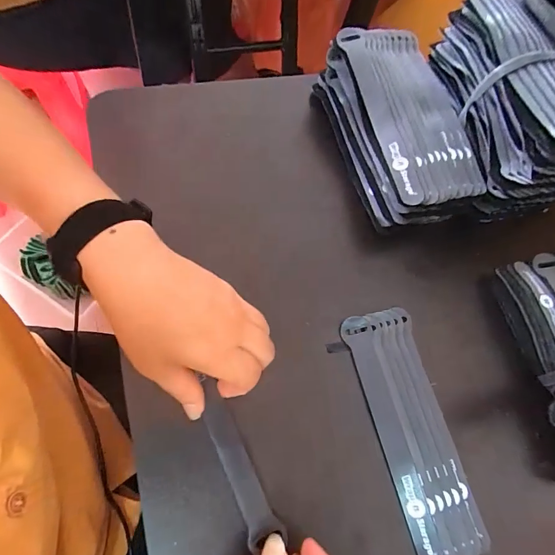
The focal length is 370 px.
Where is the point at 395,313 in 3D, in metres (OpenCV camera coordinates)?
(0.108, 0.034, 0.349)

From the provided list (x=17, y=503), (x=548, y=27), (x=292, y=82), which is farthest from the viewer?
(x=292, y=82)

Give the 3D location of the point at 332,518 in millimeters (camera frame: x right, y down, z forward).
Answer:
(42, 189, 284)

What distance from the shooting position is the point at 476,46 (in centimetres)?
37.9

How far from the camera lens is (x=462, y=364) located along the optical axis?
377 millimetres

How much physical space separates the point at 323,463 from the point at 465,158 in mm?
306

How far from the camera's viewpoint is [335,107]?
423 mm

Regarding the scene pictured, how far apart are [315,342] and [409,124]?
8.79 inches

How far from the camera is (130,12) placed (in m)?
0.531

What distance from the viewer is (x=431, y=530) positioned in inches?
11.26

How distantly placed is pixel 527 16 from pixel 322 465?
0.434 m

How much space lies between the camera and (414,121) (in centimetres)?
36.6

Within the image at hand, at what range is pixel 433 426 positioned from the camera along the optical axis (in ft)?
1.053

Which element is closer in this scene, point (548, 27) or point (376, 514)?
point (376, 514)

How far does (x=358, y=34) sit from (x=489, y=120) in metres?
0.153

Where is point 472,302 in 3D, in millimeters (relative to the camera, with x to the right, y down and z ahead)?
(197, 26, 386)

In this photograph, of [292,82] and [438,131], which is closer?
[438,131]

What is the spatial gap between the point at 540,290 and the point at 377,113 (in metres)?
0.224

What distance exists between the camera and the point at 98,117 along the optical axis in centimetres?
38.5

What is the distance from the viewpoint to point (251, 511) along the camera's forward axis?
0.274 m

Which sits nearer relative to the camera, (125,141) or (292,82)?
(125,141)

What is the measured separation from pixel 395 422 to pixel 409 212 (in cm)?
18.7

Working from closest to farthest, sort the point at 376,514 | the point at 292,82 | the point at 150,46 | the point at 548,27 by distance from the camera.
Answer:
the point at 376,514, the point at 548,27, the point at 292,82, the point at 150,46
